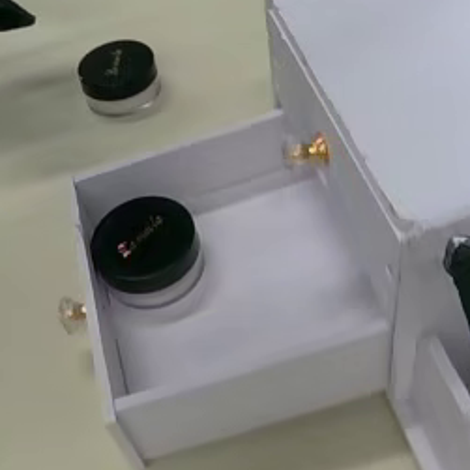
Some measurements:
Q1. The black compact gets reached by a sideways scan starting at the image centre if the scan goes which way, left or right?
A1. left

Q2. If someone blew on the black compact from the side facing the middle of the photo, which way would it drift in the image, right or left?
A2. left

